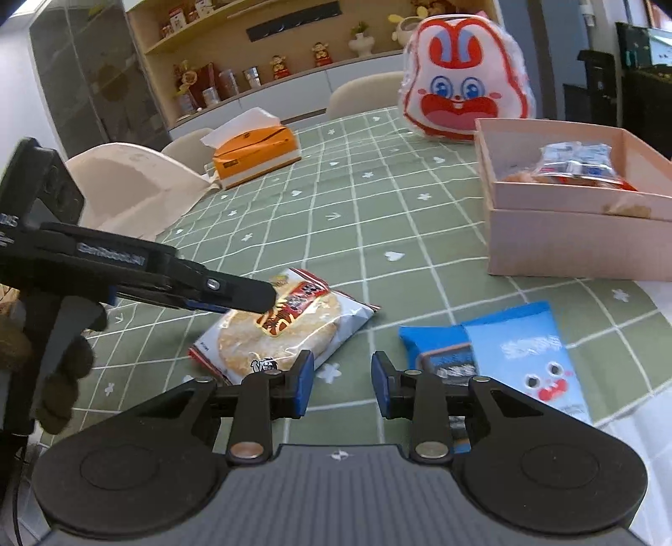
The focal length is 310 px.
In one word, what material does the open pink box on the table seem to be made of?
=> Cardboard
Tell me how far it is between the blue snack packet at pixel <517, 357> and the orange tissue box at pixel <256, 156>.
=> 522 millimeters.
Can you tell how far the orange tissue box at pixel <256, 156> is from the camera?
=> 517 millimeters.
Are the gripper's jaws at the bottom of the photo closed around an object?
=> No, the jaws are open with nothing between them.
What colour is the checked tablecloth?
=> Green with white lines
